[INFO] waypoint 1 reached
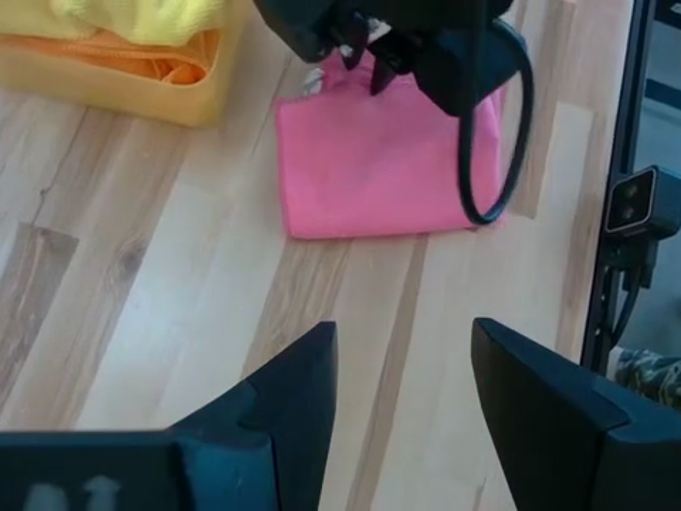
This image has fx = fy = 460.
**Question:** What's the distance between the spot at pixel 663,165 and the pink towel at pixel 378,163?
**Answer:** Roughly 1340 millimetres

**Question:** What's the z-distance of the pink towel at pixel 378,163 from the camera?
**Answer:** Roughly 342 millimetres

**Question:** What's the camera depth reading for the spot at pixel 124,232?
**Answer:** Roughly 318 millimetres

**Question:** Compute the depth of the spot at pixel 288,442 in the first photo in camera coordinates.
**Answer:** Roughly 64 millimetres

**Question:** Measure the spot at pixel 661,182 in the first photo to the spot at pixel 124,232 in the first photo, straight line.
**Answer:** Roughly 372 millimetres

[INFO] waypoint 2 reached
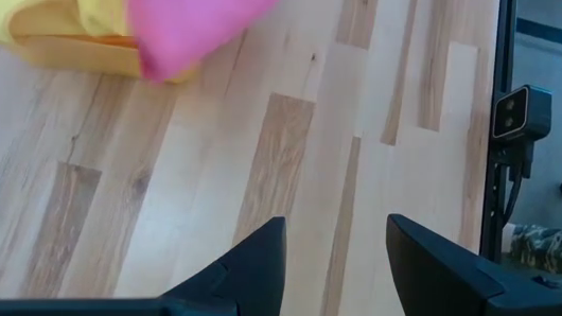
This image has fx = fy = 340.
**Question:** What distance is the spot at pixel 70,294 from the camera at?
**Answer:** Roughly 296 millimetres

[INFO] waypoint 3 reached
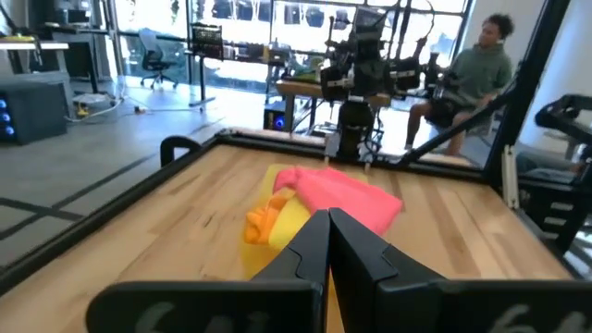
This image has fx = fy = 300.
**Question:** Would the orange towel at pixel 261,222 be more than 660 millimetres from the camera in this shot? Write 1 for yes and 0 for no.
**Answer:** 0

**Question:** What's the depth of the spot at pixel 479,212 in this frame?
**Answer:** Roughly 615 millimetres

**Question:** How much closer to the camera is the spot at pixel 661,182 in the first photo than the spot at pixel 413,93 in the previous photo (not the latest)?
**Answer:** 47 millimetres

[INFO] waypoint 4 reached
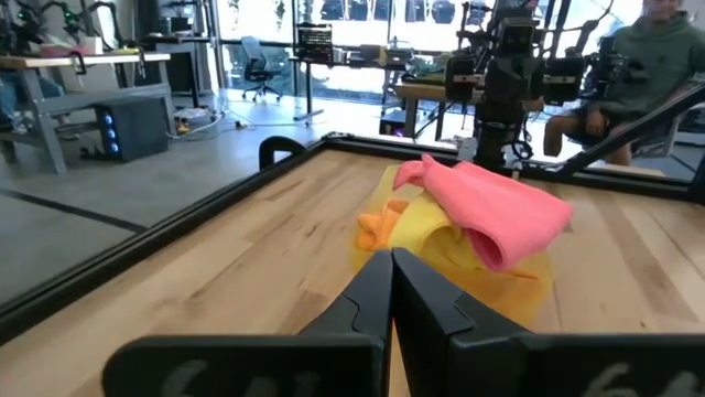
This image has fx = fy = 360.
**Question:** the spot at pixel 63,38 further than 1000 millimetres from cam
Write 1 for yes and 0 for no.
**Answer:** 1

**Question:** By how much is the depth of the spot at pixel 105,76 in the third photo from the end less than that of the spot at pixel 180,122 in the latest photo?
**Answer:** 3616 millimetres

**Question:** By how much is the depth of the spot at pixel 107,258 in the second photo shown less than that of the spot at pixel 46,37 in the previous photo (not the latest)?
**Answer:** 2990 millimetres

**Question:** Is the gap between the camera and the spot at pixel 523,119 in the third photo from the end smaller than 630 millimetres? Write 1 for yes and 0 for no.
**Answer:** 1

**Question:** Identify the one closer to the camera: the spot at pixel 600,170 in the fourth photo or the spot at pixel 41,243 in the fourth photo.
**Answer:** The spot at pixel 600,170 in the fourth photo

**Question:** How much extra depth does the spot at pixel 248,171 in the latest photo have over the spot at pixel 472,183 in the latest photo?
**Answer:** Roughly 2774 millimetres

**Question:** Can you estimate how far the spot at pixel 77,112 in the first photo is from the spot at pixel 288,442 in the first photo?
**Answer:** Roughly 349 millimetres

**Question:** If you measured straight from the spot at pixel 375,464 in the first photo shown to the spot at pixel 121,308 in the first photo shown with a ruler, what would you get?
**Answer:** Roughly 196 millimetres

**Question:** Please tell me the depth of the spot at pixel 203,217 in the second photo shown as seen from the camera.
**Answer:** Roughly 315 millimetres

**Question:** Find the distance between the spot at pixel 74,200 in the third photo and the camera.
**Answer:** Roughly 2029 millimetres

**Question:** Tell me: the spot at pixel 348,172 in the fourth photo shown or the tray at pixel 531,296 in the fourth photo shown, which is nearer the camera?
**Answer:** The tray at pixel 531,296 in the fourth photo shown

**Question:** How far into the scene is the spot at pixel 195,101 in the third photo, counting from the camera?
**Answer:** Roughly 4627 millimetres

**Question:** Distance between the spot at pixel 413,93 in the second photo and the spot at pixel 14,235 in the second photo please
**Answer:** Roughly 395 millimetres

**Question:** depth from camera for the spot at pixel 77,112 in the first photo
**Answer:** Roughly 334 millimetres

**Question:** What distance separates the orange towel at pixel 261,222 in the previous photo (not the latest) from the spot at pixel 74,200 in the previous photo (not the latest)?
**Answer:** Roughly 2233 millimetres

